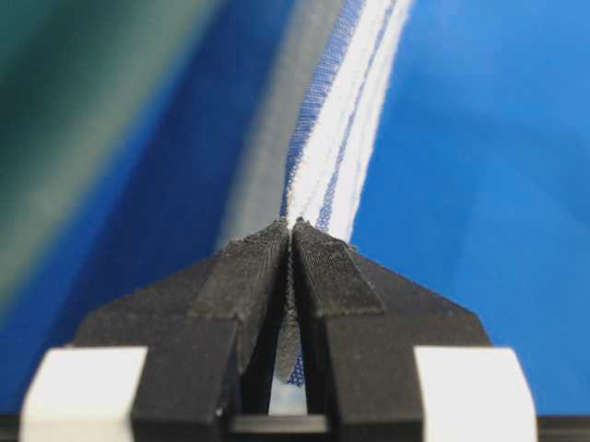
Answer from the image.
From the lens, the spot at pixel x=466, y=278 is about 318 mm away.
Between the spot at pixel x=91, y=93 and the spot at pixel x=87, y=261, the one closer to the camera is the spot at pixel x=87, y=261.
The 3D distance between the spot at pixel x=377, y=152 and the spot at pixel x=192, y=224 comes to 124 mm.
